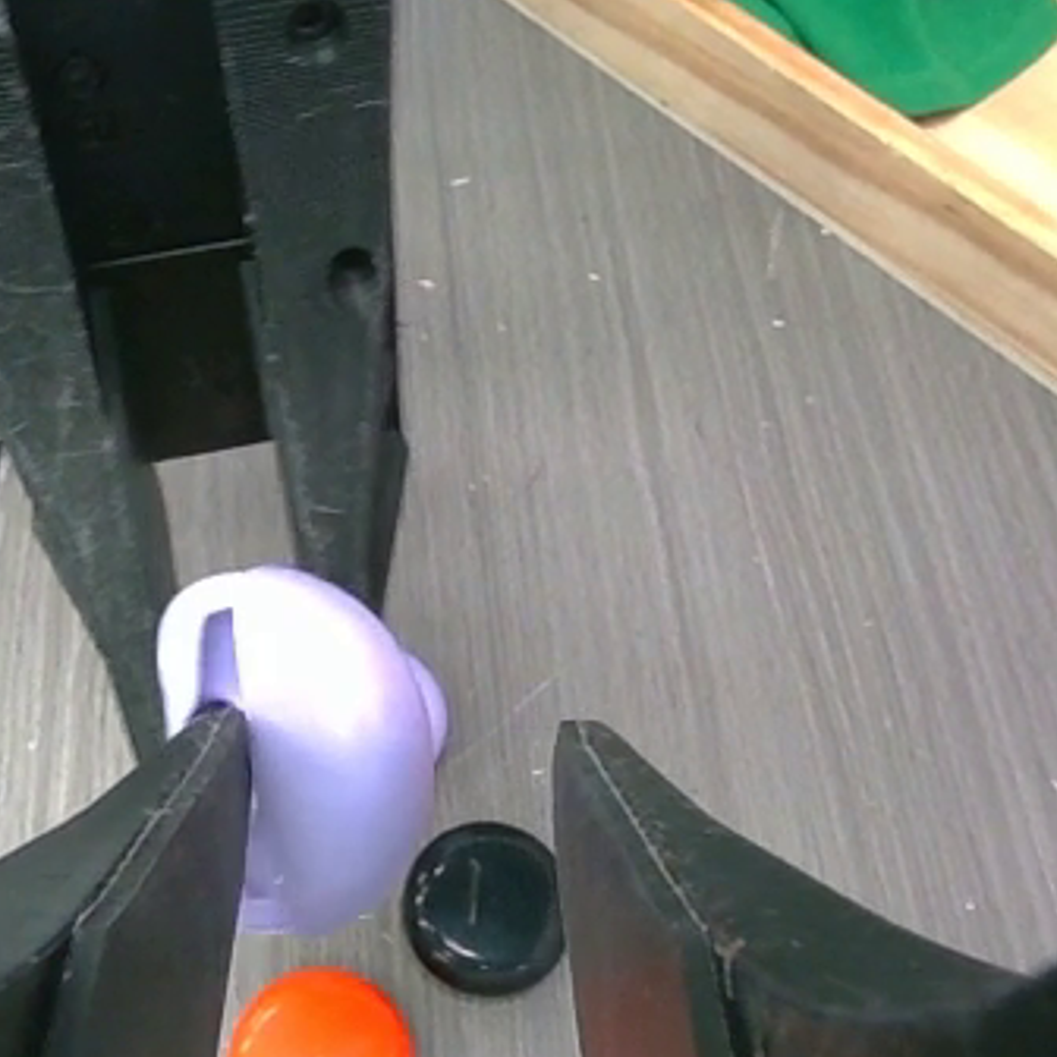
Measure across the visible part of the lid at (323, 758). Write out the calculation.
Real size: about 4.7 cm
Endpoints: (248, 571), (382, 904)
Size in pixels = sqrt((382 - 248)^2 + (904 - 571)^2) = 359 px
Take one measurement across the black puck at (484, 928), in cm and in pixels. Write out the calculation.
Real size: about 4.7 cm
Endpoints: (484, 822), (484, 995)
Size in pixels = 995 - 822 = 173 px
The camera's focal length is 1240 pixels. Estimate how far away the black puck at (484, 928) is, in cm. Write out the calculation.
Depth = focal length * real size / size in pixels = 1240 * 4.7 / 173 = 33.7 cm
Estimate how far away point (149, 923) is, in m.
0.10
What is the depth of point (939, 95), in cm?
51.5
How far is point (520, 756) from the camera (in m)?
0.39
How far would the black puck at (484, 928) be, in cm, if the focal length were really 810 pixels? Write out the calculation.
Depth = focal length * real size / size in pixels = 810 * 4.7 / 173 = 22.0 cm
